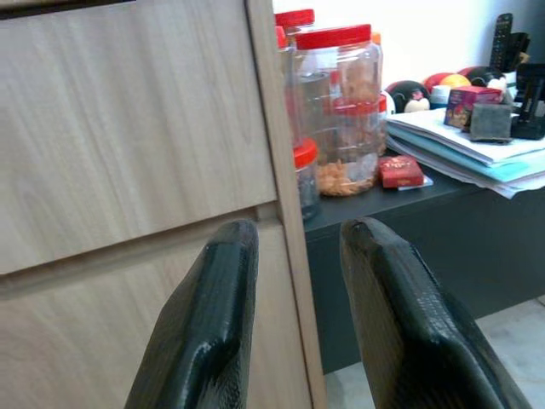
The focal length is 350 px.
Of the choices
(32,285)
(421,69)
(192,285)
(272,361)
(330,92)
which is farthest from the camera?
(421,69)

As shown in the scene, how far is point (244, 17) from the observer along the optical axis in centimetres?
22.3

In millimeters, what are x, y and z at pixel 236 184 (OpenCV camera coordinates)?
(-30, -17, 271)

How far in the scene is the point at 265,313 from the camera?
0.34 m

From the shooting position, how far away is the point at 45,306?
27.0 cm

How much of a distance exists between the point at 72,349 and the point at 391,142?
2.213ft

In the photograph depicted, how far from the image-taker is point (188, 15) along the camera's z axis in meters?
0.21

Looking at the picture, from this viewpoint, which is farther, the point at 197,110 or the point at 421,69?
the point at 421,69

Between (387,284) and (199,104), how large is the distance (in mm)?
204

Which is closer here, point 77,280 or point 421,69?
point 77,280

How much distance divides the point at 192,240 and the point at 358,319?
0.21 metres

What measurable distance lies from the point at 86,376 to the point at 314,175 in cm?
38.3

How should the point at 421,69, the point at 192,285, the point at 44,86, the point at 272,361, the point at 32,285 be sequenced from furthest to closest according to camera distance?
the point at 421,69 → the point at 272,361 → the point at 32,285 → the point at 44,86 → the point at 192,285

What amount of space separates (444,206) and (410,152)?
176 millimetres

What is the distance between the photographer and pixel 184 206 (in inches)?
10.49

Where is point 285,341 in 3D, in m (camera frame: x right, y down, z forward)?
(0.011, 0.140, 0.363)

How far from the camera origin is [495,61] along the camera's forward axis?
94.4 centimetres

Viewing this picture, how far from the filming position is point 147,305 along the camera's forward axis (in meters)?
0.30

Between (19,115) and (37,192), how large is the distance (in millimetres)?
51

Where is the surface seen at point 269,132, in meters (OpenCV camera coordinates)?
(-0.004, -0.056, 0.259)

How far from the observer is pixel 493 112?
22.77 inches

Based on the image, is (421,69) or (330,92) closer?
(330,92)

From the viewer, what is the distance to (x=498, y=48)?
0.93 metres
